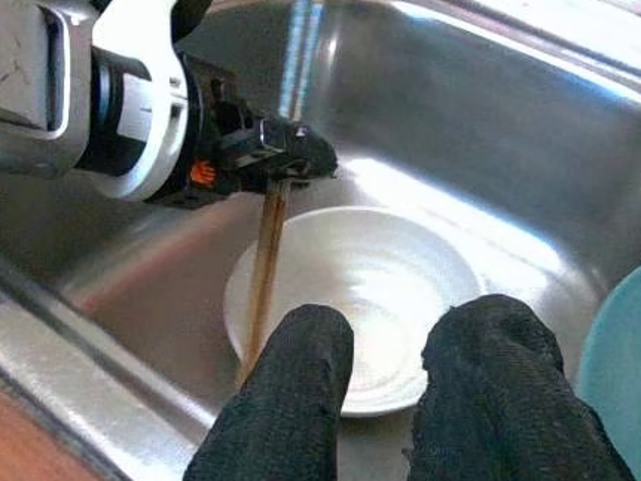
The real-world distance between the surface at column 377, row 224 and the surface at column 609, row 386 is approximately 10.9 inches.
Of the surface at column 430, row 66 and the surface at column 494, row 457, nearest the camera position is the surface at column 494, row 457.
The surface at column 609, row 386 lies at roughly 5.9 inches from the camera.
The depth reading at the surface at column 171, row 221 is 17.5 inches.
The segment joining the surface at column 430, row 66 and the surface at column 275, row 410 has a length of 17.3 inches.
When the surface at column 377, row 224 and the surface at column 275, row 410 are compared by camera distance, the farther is the surface at column 377, row 224.
